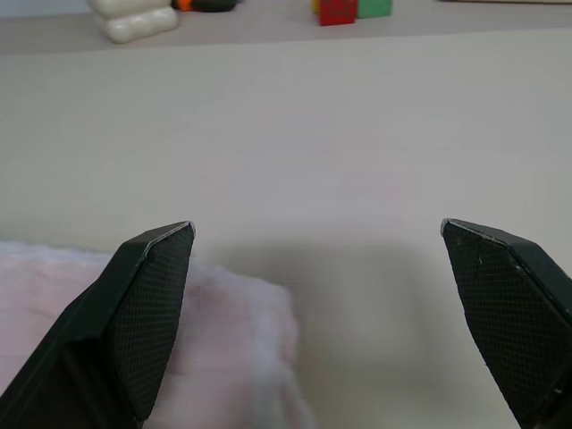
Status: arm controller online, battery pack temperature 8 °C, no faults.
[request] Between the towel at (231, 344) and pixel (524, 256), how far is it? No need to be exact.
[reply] I get 78mm.
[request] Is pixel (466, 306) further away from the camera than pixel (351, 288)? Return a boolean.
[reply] false
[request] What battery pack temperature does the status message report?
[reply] The battery pack temperature is 8 °C.
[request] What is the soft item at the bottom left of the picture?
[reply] A pale pink cloth
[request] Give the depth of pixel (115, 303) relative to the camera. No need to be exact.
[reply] Around 60mm.
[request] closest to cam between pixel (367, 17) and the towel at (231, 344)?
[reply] That's the towel at (231, 344).
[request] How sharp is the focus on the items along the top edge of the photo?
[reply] They look soft and somewhat blurry.
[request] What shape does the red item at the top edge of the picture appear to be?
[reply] Block-like, with a squarish face
